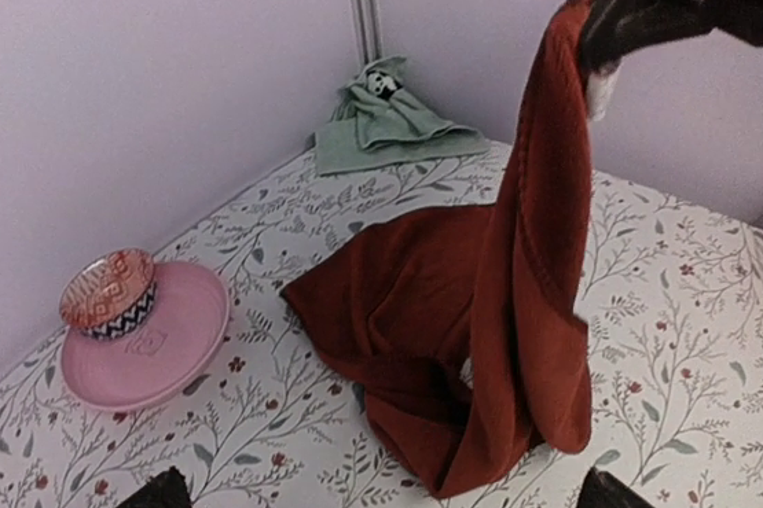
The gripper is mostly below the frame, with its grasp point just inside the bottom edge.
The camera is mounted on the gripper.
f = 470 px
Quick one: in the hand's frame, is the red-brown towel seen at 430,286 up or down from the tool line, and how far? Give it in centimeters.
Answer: 12.9 cm down.
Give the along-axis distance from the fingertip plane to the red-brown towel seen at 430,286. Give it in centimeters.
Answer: 34.7 cm forward.
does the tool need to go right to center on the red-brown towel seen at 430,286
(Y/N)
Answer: Y
